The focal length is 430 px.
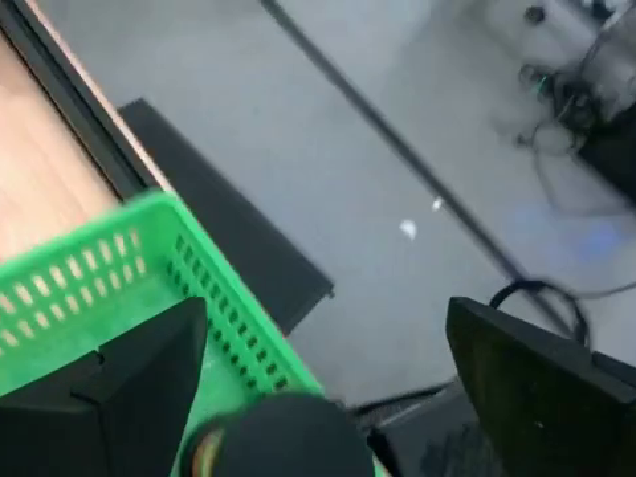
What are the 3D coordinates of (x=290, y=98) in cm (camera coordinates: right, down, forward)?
(-9.7, -48.3, 147.9)

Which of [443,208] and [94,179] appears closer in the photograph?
[94,179]

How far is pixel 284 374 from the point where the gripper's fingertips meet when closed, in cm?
7.3

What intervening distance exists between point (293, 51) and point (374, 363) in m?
1.151

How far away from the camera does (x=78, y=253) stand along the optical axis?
0.163m

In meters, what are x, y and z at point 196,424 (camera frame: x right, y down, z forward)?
(-0.056, 0.086, 0.193)

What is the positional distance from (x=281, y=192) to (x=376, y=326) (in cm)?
47.7

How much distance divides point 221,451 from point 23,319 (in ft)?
0.371

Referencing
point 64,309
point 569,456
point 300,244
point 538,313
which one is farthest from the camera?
point 538,313

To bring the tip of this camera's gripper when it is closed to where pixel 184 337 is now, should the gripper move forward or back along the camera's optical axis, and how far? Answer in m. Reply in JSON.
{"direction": "back", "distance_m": 0.023}

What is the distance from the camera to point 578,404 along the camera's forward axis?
6.8 cm

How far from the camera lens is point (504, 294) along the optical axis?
4.214 feet

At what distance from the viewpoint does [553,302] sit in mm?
1438

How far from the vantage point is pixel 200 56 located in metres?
1.428

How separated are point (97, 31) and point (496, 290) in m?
1.525

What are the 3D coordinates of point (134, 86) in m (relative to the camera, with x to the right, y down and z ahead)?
(-0.568, -0.468, 1.278)

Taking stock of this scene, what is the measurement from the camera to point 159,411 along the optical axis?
3.00 inches

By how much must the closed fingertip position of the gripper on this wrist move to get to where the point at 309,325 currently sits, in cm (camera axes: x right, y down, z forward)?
(-2.7, 20.9, 102.1)

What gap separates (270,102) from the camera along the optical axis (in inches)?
56.72

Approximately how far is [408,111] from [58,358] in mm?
1633

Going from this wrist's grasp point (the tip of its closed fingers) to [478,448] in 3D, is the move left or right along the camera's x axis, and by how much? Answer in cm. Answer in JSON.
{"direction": "right", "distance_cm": 19.2}

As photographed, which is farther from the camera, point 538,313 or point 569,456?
point 538,313

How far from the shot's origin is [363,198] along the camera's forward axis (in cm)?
139.0

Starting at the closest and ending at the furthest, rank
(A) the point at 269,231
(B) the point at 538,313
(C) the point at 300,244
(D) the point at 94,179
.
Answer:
(D) the point at 94,179, (A) the point at 269,231, (C) the point at 300,244, (B) the point at 538,313

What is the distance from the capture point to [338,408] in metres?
0.122

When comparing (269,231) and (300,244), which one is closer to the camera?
(269,231)

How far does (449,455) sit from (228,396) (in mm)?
413
